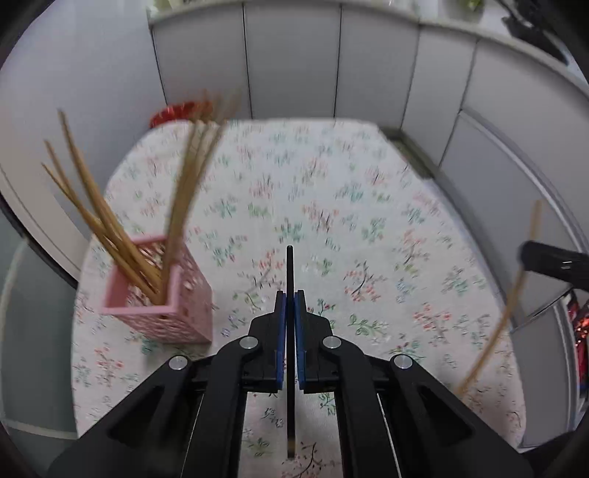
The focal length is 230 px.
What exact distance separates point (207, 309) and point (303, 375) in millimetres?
183

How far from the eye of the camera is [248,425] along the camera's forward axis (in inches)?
6.30

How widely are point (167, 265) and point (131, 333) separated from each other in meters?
0.146

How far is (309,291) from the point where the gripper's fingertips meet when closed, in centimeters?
12.3

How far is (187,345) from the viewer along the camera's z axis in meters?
0.211

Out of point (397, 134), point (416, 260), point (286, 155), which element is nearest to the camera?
point (416, 260)

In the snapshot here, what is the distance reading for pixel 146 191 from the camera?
0.358 metres

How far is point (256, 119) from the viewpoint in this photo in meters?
0.951

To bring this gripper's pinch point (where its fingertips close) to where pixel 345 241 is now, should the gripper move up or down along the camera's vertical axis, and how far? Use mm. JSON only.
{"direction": "up", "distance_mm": 37}

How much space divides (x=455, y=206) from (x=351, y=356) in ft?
3.368

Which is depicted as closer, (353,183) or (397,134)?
(353,183)

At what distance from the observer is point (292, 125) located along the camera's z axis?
48.9 cm

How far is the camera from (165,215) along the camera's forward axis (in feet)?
1.061

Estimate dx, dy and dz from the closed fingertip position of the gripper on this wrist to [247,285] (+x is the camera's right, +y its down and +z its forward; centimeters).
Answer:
(-5.0, 1.5, 12.6)

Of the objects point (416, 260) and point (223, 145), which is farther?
point (223, 145)

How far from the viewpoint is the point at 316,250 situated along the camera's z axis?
285mm

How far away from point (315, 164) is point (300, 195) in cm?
8.8

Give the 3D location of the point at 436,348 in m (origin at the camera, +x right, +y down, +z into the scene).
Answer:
(0.164, 0.118, 0.196)

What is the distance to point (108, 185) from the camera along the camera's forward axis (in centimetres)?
33.5

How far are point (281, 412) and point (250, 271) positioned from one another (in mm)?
164

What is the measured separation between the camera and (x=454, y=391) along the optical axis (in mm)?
159

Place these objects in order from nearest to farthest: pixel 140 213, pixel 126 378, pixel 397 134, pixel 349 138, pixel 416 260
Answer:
pixel 126 378
pixel 416 260
pixel 140 213
pixel 349 138
pixel 397 134

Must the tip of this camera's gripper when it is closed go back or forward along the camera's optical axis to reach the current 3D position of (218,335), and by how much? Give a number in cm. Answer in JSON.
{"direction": "forward", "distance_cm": 8.9}

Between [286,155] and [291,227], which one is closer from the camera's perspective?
[291,227]

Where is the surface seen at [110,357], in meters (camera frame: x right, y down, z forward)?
(-0.220, 0.141, 0.185)

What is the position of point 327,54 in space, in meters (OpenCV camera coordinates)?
(0.161, -0.812, 0.718)

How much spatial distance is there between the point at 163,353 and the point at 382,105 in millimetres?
1254
